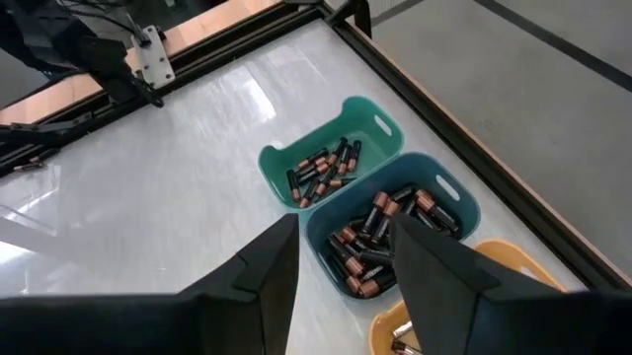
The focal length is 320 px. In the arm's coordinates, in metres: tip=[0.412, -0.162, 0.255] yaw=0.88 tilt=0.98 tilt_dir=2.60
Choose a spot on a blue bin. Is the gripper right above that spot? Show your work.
Blue bin: at (464, 205)
Going straight down, the gripper lands at: (376, 325)
Error right in the picture ≈ 0.095 m
Error up in the picture ≈ 0.106 m
Picture right, in the arm's axes = (cos(yaw), sin(yaw)) = (cos(0.88), sin(0.88)) = (0.637, 0.771)
Picture up, in the arm's axes = (-sin(yaw), cos(yaw)) = (-0.771, 0.637)
Move = error right * picture right + error up * picture up = 0.095 * (0.637, 0.771) + 0.106 * (-0.771, 0.637) = (-0.021, 0.141) m
Goal = tip + move = (0.412, -0.162) + (-0.021, 0.141) = (0.391, -0.021) m
Distance to move = sqrt((-0.021)^2 + 0.141^2) = 0.143 m
Lined up (within 0.02 m)? 0.143 >= 0.02, so no
